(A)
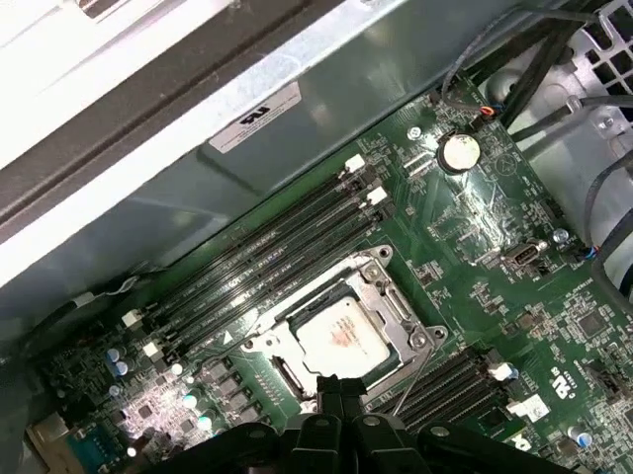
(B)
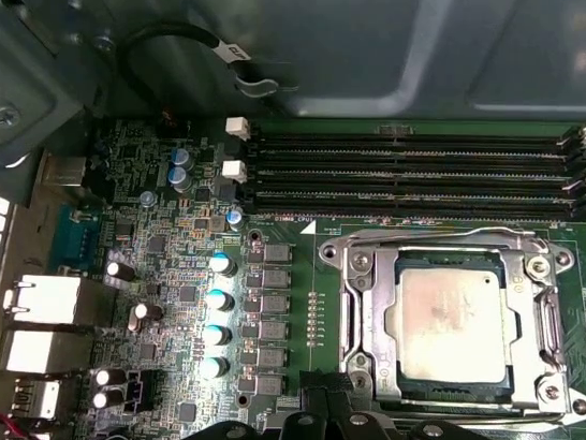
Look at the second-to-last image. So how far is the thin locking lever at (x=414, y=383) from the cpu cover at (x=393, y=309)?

4.5 centimeters.

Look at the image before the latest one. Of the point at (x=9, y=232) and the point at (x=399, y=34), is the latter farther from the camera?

Yes.

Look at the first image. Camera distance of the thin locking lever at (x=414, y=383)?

22.1 centimeters.

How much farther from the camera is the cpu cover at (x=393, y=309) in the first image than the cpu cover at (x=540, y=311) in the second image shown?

5.8 centimeters.

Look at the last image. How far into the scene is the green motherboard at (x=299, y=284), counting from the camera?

17.5 centimeters.

